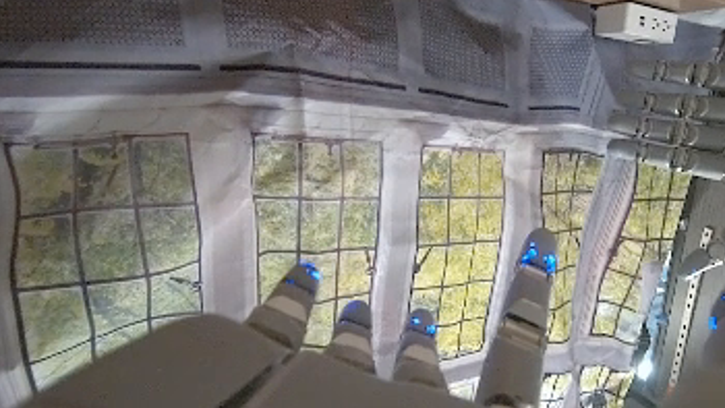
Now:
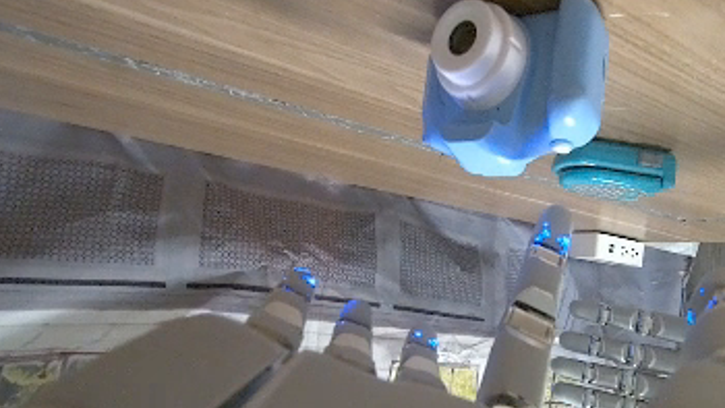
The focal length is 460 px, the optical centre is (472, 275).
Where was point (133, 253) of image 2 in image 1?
[163, 34]
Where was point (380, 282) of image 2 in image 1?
[403, 63]
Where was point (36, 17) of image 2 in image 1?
out of view
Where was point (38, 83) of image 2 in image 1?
out of view
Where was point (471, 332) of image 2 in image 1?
[495, 118]
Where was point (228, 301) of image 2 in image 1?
[262, 82]
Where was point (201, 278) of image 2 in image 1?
[233, 60]
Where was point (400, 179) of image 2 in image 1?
out of view
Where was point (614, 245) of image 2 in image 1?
[644, 17]
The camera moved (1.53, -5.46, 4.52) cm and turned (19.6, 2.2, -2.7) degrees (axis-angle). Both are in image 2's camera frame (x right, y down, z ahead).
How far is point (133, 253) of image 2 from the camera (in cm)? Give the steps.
Match in image 1: (163, 34)
Lens distortion: small, but non-square pixels can throw off triangulation
Depth ≈ 47.6 cm
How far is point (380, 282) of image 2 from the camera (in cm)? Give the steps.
Match in image 1: (403, 63)
Lens distortion: small, but non-square pixels can throw off triangulation
Depth ≈ 62.3 cm
